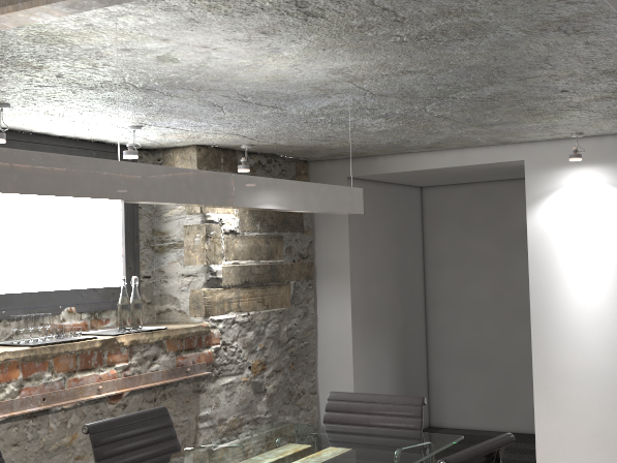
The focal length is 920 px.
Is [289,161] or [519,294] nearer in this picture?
[289,161]

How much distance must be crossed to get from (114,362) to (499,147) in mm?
2856

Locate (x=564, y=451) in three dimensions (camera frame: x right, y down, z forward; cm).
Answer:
(161, 138, 578)

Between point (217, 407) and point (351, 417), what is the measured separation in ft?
5.50

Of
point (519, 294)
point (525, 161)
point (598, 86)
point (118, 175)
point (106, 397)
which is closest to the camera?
point (118, 175)

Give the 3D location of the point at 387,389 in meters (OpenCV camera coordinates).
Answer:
(0.60, 1.20, 7.00)

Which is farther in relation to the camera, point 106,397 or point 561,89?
point 106,397

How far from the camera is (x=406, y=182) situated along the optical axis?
723 cm

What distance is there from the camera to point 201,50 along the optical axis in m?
3.05

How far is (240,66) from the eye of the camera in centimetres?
334

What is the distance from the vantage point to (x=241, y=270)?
5819 millimetres

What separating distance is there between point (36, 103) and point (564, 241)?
339 cm

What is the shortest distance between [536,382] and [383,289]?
154 cm

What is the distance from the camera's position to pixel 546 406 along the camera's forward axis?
5.84 meters

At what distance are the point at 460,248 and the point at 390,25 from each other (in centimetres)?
494

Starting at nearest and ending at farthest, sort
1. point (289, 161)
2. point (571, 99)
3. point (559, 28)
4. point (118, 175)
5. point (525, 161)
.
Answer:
point (118, 175)
point (559, 28)
point (571, 99)
point (525, 161)
point (289, 161)

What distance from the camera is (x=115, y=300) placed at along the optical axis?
210 inches

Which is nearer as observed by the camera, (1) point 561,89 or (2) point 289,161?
(1) point 561,89

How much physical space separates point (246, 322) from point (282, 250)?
2.18ft

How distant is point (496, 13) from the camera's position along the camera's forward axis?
2696mm

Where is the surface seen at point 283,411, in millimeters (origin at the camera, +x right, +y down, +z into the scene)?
(-167, 1217, 6200)

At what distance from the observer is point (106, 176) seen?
2555 millimetres

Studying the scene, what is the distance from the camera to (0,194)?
228cm
